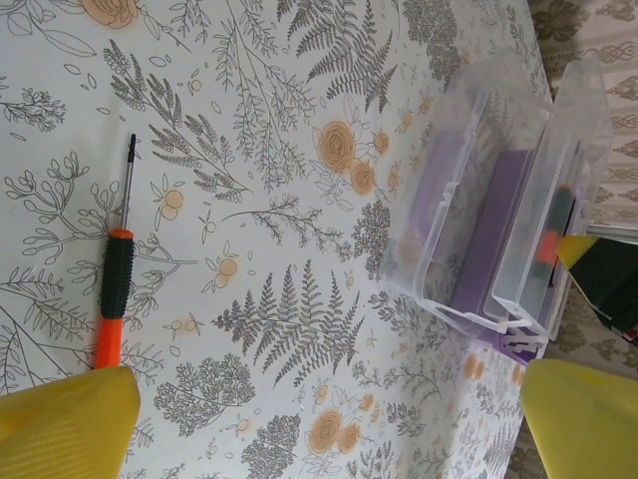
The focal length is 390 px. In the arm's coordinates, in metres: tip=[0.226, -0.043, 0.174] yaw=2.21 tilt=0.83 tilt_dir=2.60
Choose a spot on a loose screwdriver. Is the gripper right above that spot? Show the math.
Loose screwdriver: pixel (115, 289)
Where the gripper would land: (121, 274)
Gap right in the picture ≈ -0.003 m
Gap up in the picture ≈ -0.008 m
Picture right, in the arm's axes = (cos(yaw), sin(yaw)) = (cos(2.21), sin(2.21)) = (-0.597, 0.803)
Picture up, in the arm's axes = (-sin(yaw), cos(yaw)) = (-0.803, -0.597)
Move = gap right · picture right + gap up · picture up = -0.003 · (-0.597, 0.803) + (-0.008) · (-0.803, -0.597) = (0.008, 0.002) m
New position = tip + move = (0.226, -0.043) + (0.008, 0.002) = (0.234, -0.041) m
Distance to move = √(0.008² + 0.002²) = 0.008 m
Lined up (within 0.02 m)? 0.008 < 0.02, so yes
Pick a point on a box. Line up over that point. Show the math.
Box: pixel (478, 230)
Where the gripper would land: (121, 274)
Gap right in the picture ≈ 0.424 m
Gap up in the picture ≈ -0.023 m (measured in the arm's xy plane; from this camera angle, the point appears above the landing spot)
Picture right, in the arm's axes = (cos(yaw), sin(yaw)) = (cos(2.21), sin(2.21)) = (-0.597, 0.803)
Picture up, in the arm's axes = (-sin(yaw), cos(yaw)) = (-0.803, -0.597)
Move = gap right · picture right + gap up · picture up = 0.424 · (-0.597, 0.803) + (-0.023) · (-0.803, -0.597) = (-0.235, 0.354) m
New position = tip + move = (0.226, -0.043) + (-0.235, 0.354) = (-0.009, 0.311) m
Distance to move = √((-0.235)² + 0.354²) = 0.425 m
Already lined up (within 0.02 m)? 0.425 ≥ 0.02, so no
